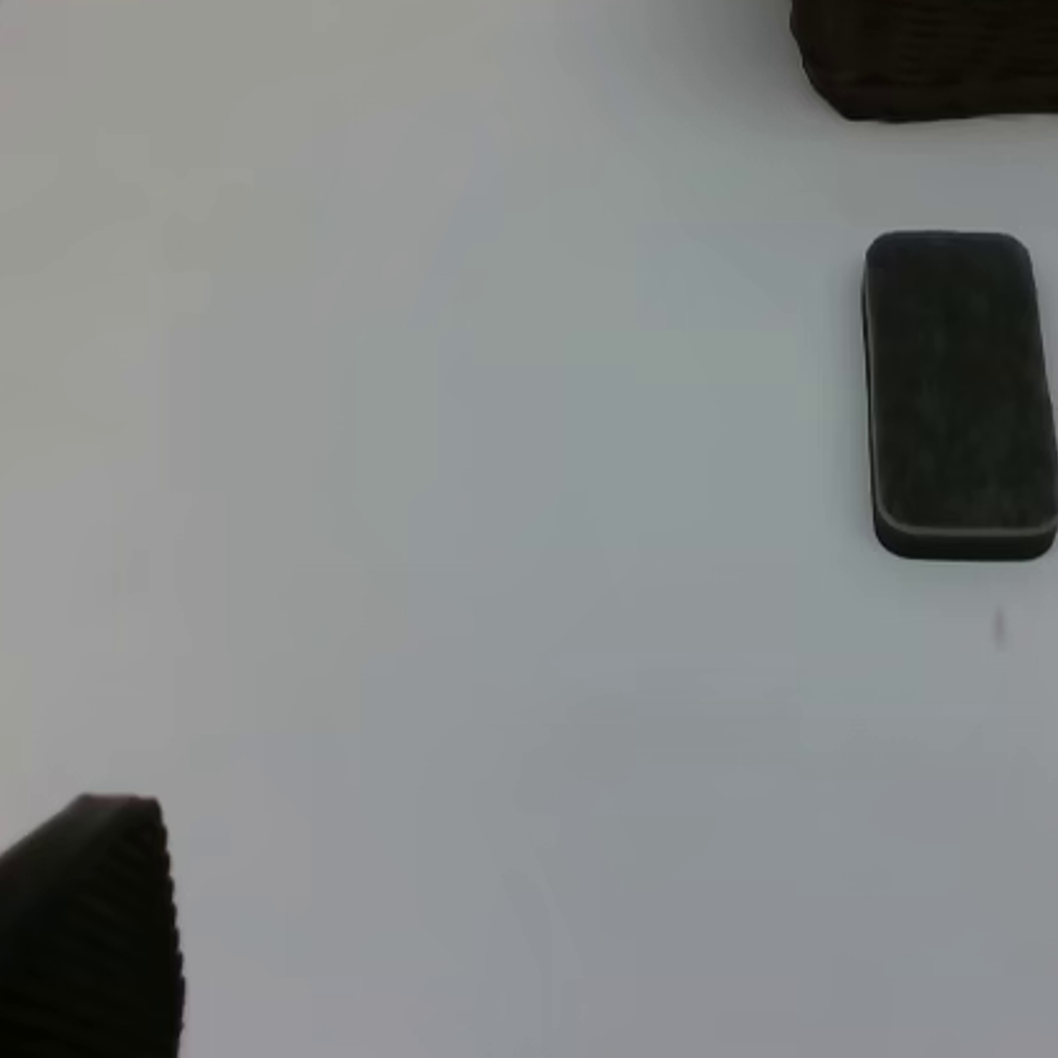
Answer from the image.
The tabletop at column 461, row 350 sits 472 mm from the camera.
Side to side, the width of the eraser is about 51 mm.
